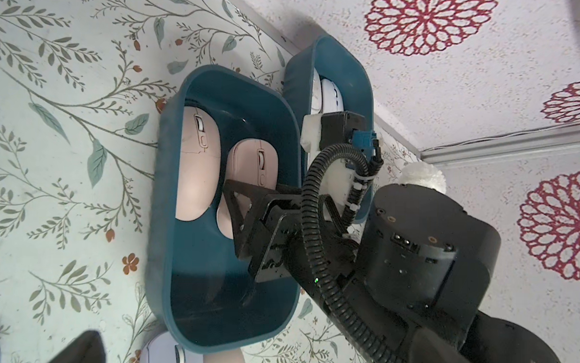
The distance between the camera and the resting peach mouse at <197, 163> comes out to 30.5 cm.
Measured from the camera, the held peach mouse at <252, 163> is 35.1 cm away.
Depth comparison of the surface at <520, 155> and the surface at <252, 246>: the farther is the surface at <520, 155>.
